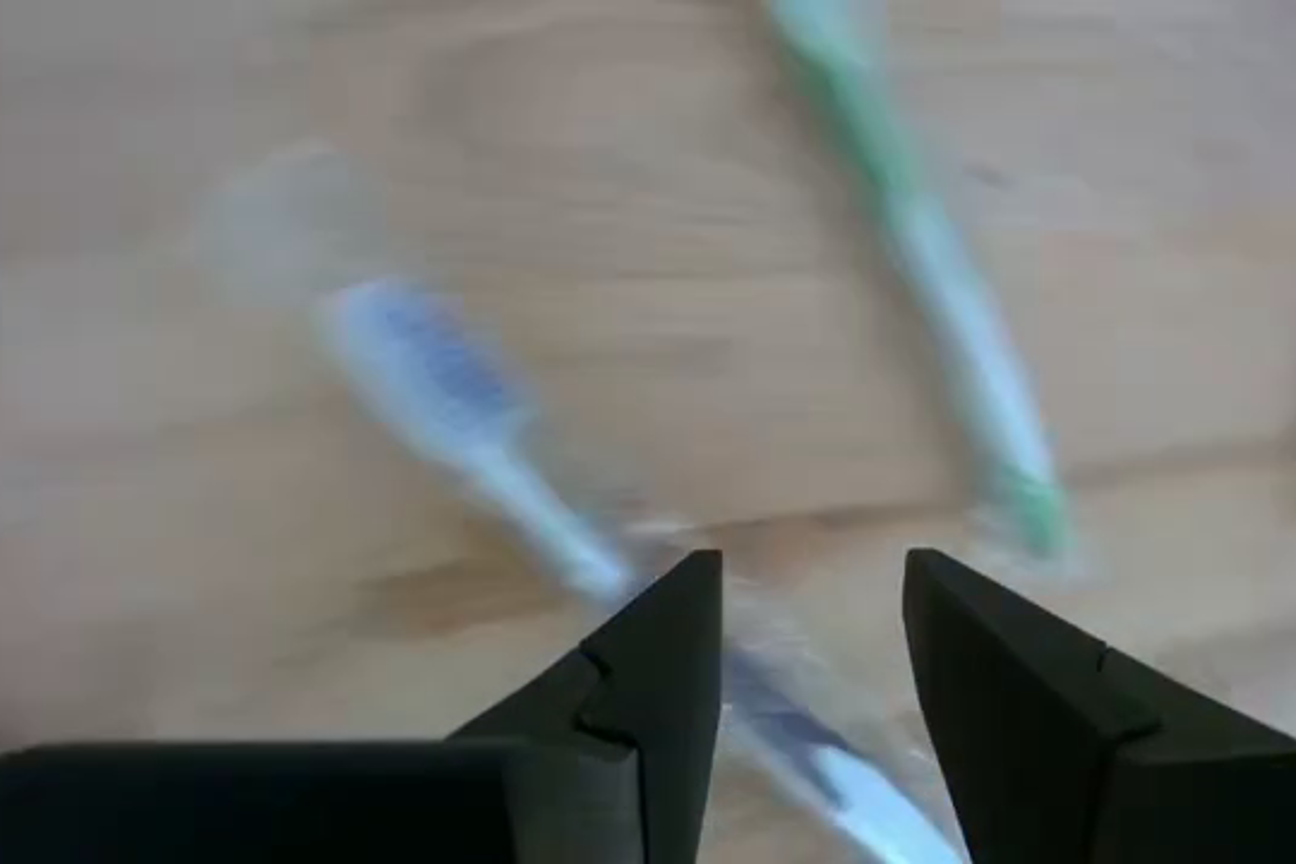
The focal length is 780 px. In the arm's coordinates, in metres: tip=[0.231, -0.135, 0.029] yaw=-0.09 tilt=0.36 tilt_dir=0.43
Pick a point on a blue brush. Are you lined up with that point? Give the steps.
Blue brush: at (481, 445)
Where the gripper would land: (723, 503)
Gap right in the image: about -0.043 m
Gap up in the image: about 0.014 m
Image right, in the arm's axes = (cos(yaw), sin(yaw)) = (cos(-0.09), sin(-0.09)) = (0.996, -0.090)
Image up, in the arm's axes = (-sin(yaw), cos(yaw)) = (0.090, 0.996)
Move = gap right * image right + gap up * image up = -0.043 * (0.996, -0.090) + 0.014 * (0.090, 0.996) = (-0.042, 0.018) m
Goal = tip + move = (0.231, -0.135) + (-0.042, 0.018) = (0.189, -0.117) m
Length of the move = sqrt((-0.042)^2 + 0.018^2) = 0.046 m
Lined up (within 0.02 m)? 0.046 >= 0.02, so no
